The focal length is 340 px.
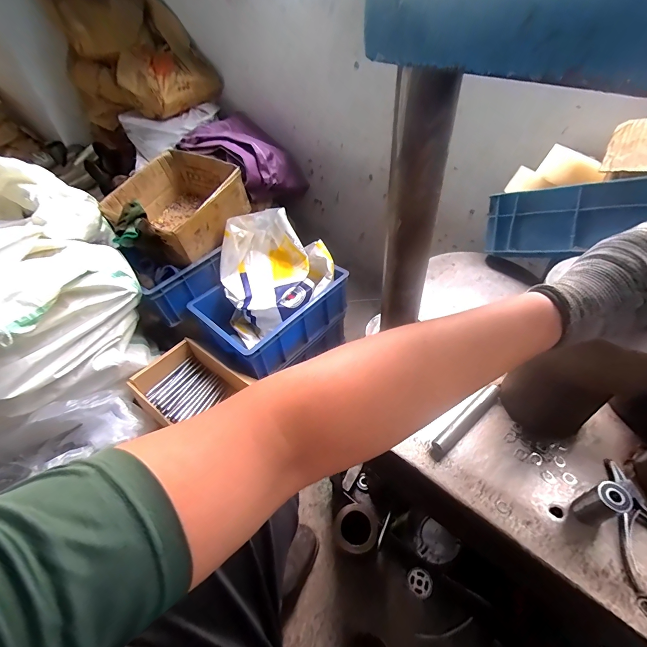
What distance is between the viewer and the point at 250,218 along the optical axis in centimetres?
100.5

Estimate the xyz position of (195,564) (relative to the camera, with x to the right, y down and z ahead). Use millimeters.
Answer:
(-79, 148, 207)

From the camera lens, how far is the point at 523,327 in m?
0.28

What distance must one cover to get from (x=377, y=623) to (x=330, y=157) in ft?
4.34

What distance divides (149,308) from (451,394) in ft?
3.20

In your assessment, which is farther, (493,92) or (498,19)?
(493,92)

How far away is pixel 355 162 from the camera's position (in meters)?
1.14

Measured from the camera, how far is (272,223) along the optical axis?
1.05m

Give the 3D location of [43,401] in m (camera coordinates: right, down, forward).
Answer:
(-0.635, 0.176, 0.765)

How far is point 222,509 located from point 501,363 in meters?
0.25

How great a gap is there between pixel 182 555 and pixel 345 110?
47.00 inches

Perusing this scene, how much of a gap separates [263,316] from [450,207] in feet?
2.14

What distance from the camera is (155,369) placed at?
0.93m

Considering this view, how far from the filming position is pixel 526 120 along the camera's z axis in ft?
2.56

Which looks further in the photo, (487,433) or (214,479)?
(487,433)

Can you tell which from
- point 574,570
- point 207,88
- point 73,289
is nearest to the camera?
point 574,570

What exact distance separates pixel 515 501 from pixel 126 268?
0.90 metres

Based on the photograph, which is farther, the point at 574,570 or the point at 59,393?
the point at 59,393

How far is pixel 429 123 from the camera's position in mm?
342

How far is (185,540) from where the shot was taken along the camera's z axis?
201mm

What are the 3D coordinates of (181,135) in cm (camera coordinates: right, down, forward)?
(-48.8, -64.6, 116.1)

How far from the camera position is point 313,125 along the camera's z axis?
116.9 centimetres

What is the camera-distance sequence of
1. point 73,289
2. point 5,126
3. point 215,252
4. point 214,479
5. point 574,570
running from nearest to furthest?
1. point 214,479
2. point 574,570
3. point 73,289
4. point 215,252
5. point 5,126
